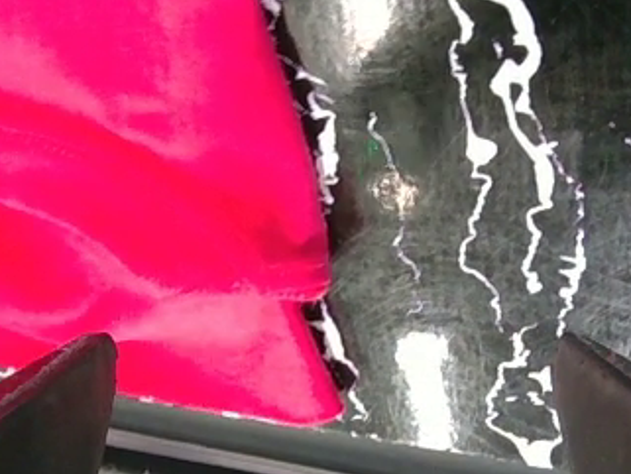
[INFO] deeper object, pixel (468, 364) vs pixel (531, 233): pixel (468, 364)
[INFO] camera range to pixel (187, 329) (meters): 0.23
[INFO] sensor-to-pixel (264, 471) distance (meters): 0.28
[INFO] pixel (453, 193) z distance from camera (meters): 0.19
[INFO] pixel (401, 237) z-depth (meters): 0.20
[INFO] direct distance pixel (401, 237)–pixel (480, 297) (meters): 0.03
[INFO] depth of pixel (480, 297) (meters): 0.20
